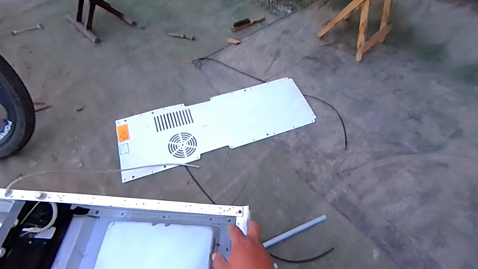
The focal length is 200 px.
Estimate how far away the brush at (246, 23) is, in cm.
127.2
